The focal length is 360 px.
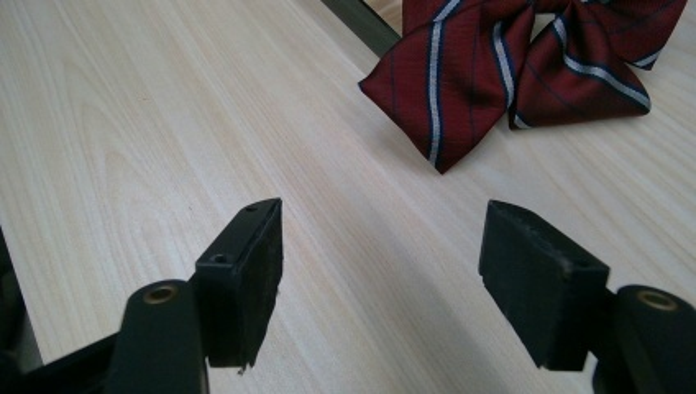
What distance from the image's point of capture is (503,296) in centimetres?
9.0

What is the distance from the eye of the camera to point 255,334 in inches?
3.10

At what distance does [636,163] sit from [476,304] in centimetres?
10.6

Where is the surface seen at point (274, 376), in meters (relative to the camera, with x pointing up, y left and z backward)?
(-0.080, 0.032, -0.158)

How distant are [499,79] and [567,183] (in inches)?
2.37

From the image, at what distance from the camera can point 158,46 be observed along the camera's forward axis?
9.05 inches

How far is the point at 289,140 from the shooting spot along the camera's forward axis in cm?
19.6

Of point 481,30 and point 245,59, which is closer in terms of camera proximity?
point 481,30

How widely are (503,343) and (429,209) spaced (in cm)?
6.7

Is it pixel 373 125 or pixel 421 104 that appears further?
pixel 373 125

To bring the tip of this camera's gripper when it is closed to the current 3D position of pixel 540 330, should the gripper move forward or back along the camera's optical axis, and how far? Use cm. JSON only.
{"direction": "back", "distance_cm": 3.8}

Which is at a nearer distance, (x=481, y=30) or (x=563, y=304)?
(x=563, y=304)

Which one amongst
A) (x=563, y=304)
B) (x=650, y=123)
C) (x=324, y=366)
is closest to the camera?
(x=563, y=304)

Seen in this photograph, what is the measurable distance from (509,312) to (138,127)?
0.217 m

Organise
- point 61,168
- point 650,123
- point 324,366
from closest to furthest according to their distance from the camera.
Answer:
point 324,366 → point 650,123 → point 61,168

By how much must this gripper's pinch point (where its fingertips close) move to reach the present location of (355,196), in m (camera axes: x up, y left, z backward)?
(0.007, 0.005, -0.070)

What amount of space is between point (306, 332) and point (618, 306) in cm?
12.8

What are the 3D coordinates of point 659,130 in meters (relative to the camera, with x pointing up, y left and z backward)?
(0.033, -0.156, -0.177)

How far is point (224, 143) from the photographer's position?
0.657 ft

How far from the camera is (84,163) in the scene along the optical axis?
0.206 metres

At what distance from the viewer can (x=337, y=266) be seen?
0.171m

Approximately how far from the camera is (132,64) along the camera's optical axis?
0.227 meters

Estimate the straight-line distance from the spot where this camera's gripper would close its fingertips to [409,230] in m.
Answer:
0.065

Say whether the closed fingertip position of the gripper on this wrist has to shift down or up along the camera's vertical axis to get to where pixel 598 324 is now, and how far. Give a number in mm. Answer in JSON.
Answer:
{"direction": "down", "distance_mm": 18}

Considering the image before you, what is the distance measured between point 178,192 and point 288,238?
6.8cm

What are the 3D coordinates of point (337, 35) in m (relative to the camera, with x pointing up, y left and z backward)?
(0.098, 0.006, -0.216)

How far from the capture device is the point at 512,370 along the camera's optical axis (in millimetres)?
149
